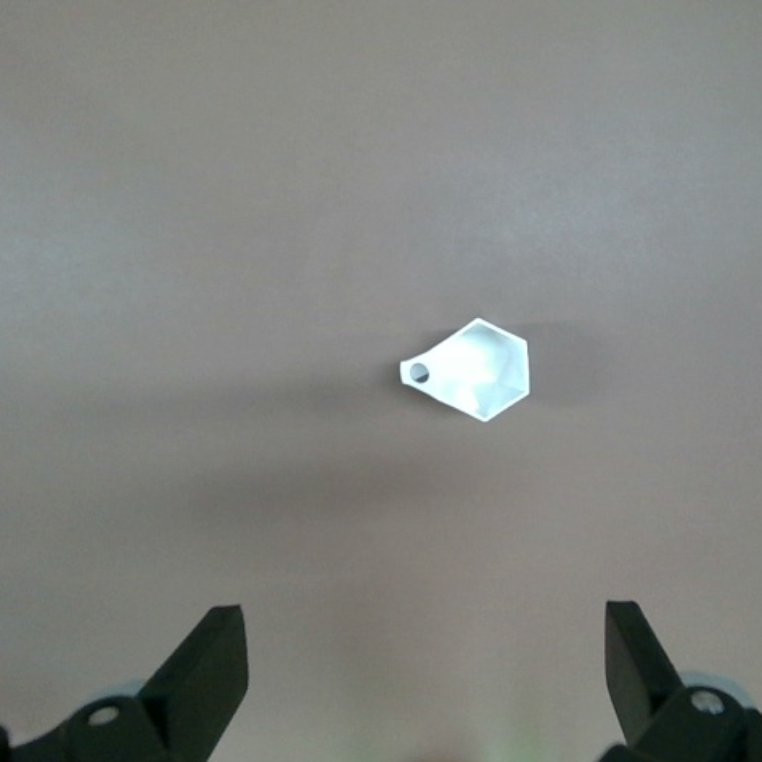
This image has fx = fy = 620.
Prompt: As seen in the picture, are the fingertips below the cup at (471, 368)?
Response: Yes.

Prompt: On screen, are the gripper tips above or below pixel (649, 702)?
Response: Above.

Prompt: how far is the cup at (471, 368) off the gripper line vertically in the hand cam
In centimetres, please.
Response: Up: 2.7 centimetres.

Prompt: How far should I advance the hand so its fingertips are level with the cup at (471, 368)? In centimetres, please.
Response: Around 44.7 centimetres.

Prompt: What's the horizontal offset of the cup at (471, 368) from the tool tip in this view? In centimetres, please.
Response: Right: 2.0 centimetres.

